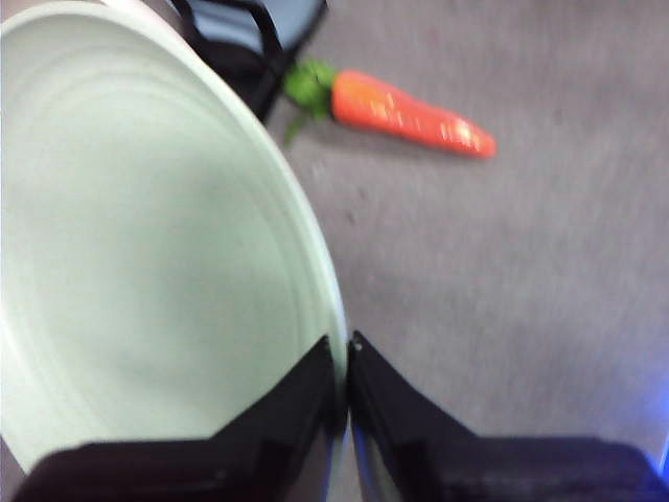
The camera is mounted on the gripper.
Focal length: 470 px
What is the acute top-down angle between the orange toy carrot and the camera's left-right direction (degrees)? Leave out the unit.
31
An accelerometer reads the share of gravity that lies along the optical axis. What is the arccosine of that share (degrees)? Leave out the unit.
23
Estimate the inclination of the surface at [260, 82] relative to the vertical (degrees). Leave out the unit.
79
